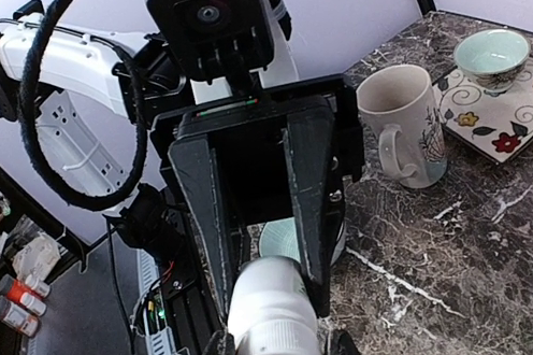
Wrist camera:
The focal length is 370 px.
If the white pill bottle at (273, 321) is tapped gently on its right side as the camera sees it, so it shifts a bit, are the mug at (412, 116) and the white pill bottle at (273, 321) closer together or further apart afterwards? Further apart
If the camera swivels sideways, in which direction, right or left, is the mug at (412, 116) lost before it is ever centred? Left
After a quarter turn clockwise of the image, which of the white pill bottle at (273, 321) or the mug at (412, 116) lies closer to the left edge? The white pill bottle
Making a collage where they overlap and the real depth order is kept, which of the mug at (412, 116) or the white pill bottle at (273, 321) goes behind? The mug
